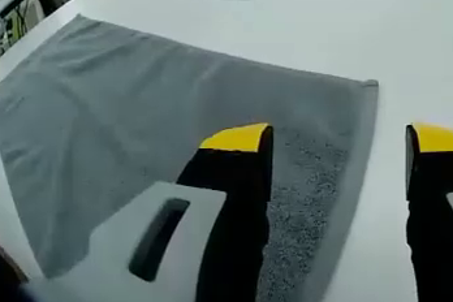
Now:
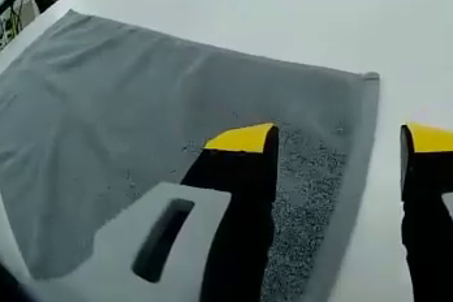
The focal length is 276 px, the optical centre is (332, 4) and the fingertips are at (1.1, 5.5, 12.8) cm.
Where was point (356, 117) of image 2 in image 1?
[356, 121]
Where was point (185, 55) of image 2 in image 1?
[199, 62]
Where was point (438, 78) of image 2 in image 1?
[431, 86]
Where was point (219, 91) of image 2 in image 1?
[232, 97]
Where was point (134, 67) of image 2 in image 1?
[148, 73]
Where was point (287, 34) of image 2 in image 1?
[293, 44]
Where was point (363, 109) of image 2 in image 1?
[363, 114]
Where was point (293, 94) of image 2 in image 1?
[301, 99]
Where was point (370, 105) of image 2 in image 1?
[369, 109]
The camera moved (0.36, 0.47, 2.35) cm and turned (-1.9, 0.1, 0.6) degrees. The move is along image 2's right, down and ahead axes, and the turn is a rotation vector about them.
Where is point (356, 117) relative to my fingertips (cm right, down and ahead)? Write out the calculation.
In image 1: (356, 121)
Lens distortion: small
Corrected for the turn = (356, 121) rotated by (1.9, -0.1, -0.6) degrees = (356, 110)
Disparity in y = 110 − 117 = -7 px, too small to triangulate
Depth ≈ 17.7 cm
Right of the camera ≈ 1.6 cm
Down from the camera ≈ 7.7 cm
Offset = (right, down, depth) − fingertips = (1.6, 7.7, 17.7) − (1.1, 5.5, 12.8) = (0.5, 2.2, 4.9) cm
Between the fingers? no
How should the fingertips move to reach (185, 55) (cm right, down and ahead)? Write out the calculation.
In image 1: (199, 62)
Lens distortion: too large to triangulate
Depth ≈ 25.9 cm
Right of the camera ≈ -15.5 cm
Down from the camera ≈ 5.4 cm
Offset = (right, down, depth) − fingertips = (-15.5, 5.4, 25.9) − (1.1, 5.5, 12.8) = (-16.6, -0.1, 13.1) cm
Between the fingers? no
